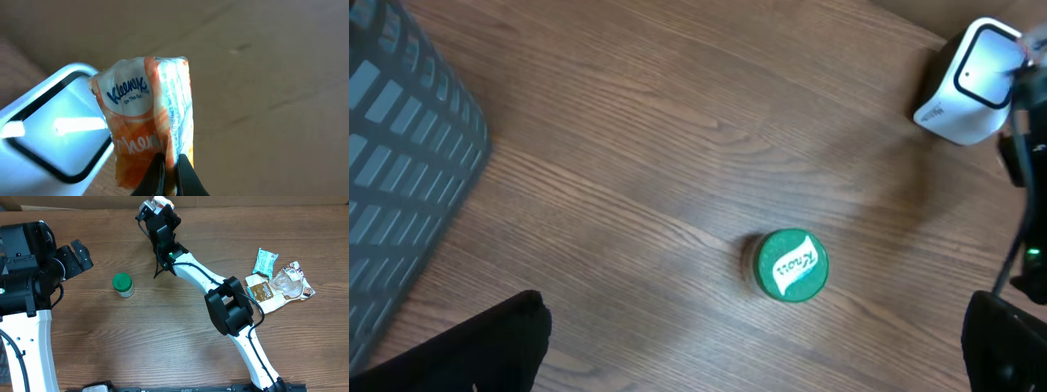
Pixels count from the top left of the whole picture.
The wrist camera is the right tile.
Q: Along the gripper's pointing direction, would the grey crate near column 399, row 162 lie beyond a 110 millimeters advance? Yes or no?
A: yes
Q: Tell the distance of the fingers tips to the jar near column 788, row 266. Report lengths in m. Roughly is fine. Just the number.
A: 0.26
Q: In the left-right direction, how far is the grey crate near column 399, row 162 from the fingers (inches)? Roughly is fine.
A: 9 to the left
